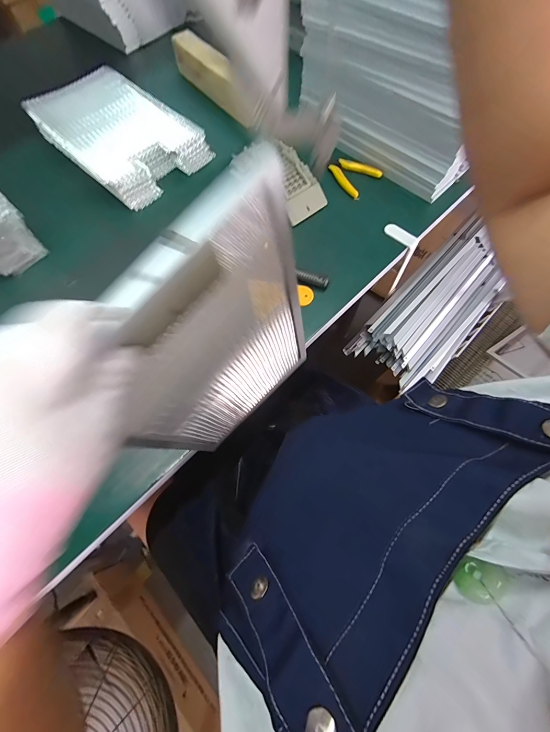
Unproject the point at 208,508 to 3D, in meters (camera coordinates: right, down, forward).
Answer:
(-0.103, 0.223, 0.477)

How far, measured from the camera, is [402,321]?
0.595 meters

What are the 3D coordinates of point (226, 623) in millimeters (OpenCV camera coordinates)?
(-35, 184, 218)

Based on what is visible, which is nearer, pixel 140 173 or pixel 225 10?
pixel 225 10

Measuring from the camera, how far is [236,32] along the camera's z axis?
0.514ft

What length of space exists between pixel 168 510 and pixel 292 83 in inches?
32.58

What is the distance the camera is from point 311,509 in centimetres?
22.7

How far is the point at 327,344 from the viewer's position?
1125mm

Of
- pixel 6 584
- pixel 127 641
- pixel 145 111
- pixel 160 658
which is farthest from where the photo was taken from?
pixel 160 658

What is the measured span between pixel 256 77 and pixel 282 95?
0.018m

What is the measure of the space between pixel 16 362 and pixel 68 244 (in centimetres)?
57.4

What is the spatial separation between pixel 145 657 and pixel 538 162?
100.7 cm

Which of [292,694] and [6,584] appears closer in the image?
[6,584]

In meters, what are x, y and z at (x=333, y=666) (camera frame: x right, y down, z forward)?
(0.029, 0.146, 0.149)

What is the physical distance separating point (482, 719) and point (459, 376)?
2.688 feet

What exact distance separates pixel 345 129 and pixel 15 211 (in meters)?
0.604

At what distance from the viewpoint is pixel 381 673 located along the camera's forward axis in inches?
5.59

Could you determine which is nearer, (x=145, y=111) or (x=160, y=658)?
(x=145, y=111)

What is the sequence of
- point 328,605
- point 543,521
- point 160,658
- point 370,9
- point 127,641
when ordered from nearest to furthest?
1. point 543,521
2. point 328,605
3. point 370,9
4. point 127,641
5. point 160,658

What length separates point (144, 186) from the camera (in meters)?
0.578

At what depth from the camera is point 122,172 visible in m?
0.557

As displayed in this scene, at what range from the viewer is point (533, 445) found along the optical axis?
0.177 m

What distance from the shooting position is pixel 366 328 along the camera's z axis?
64.9 cm
